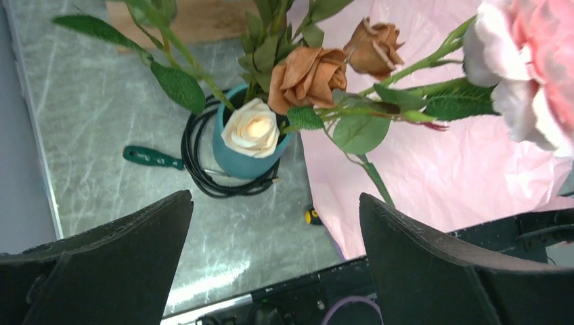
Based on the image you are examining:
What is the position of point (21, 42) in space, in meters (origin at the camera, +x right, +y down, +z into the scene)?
(-0.388, -0.179, 0.425)

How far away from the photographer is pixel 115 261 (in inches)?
3.28

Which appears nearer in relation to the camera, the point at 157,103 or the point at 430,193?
the point at 157,103

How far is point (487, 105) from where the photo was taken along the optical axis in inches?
5.11

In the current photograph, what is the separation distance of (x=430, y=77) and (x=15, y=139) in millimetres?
677

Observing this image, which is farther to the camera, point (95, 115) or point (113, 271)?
point (95, 115)

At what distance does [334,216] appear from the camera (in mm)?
466

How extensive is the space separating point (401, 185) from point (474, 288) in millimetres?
490

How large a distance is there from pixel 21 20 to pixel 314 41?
0.50m

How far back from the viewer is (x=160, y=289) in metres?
0.11

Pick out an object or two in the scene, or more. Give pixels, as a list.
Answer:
- vase (242, 167)

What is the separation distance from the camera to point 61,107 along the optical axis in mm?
430

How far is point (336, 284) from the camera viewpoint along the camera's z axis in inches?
19.45

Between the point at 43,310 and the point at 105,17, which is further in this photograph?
the point at 105,17

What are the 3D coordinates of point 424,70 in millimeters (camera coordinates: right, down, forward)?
(260, -177, 545)

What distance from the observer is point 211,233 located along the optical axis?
461 millimetres

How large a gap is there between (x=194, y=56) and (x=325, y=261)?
1.322 ft

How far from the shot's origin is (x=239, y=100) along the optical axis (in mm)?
276
